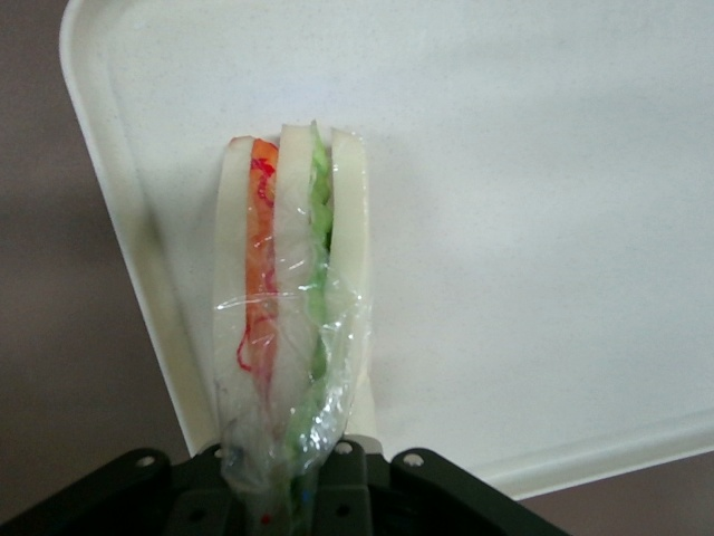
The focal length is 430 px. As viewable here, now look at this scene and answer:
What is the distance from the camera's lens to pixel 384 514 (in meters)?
0.085

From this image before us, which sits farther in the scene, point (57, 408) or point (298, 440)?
point (57, 408)

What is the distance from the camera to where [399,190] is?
19.1cm

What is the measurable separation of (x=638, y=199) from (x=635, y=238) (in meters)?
0.020

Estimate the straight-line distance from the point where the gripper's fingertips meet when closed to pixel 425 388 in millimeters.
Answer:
74

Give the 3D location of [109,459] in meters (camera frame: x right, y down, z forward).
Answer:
(-0.120, 0.089, 0.207)

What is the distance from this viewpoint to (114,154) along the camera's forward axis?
0.169 metres

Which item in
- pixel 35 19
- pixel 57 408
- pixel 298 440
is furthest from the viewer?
pixel 57 408

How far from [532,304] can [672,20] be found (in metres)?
0.139

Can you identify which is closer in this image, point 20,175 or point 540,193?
point 20,175

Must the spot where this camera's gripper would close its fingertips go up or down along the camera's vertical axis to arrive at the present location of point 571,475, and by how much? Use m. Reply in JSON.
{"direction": "down", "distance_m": 0.066}

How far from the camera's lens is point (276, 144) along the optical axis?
176mm

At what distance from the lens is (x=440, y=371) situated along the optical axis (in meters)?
0.220

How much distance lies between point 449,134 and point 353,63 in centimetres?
5.0

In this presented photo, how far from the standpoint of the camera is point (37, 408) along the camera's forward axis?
0.635ft

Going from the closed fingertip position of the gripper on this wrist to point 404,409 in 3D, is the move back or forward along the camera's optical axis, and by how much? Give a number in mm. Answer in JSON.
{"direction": "forward", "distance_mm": 59}

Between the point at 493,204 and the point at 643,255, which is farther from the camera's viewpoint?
the point at 643,255

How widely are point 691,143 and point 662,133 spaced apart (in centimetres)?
1.7

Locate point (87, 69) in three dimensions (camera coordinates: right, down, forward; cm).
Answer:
(-10.2, -7.6, 16.0)

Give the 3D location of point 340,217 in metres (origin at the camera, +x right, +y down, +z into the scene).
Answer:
(-0.006, -0.018, 0.137)

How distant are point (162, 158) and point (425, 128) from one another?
109mm

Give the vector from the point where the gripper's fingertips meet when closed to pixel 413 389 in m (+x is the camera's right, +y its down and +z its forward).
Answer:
(0.039, 0.006, 0.056)

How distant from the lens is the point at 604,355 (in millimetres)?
235

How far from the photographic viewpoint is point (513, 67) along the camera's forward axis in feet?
0.606

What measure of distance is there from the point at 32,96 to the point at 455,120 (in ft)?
0.542

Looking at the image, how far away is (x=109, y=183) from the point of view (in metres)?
0.172

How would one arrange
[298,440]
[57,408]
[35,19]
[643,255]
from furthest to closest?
[643,255], [57,408], [35,19], [298,440]
